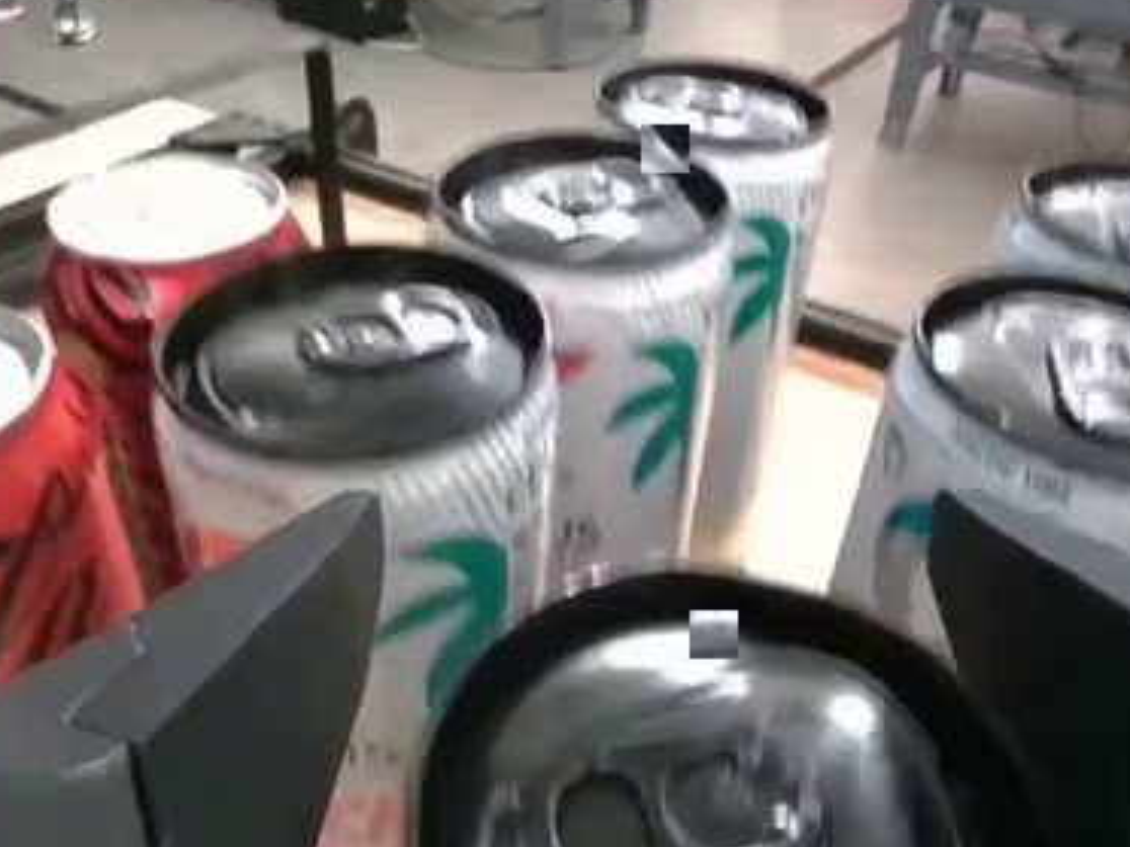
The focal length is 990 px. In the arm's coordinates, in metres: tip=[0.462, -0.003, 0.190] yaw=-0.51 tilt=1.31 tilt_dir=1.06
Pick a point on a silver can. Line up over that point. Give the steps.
Silver can: pixel (703, 763)
Where the gripper would land: (682, 550)
Gap right in the picture: about 0.000 m
Gap up in the picture: about -0.025 m
Picture right, in the arm's axes = (cos(yaw), sin(yaw)) = (cos(-0.51), sin(-0.51)) = (0.873, -0.488)
Picture up, in the arm's axes = (-sin(yaw), cos(yaw)) = (0.488, 0.873)
Move = gap right * picture right + gap up * picture up = 0.000 * (0.873, -0.488) + (-0.025) * (0.488, 0.873) = (-0.012, -0.022) m
New position = tip + move = (0.462, -0.003) + (-0.012, -0.022) = (0.450, -0.025) m
Distance to move = sqrt((-0.012)^2 + (-0.022)^2) = 0.025 m
Lined up before the move (within 0.02 m)? 0.025 >= 0.02, so no
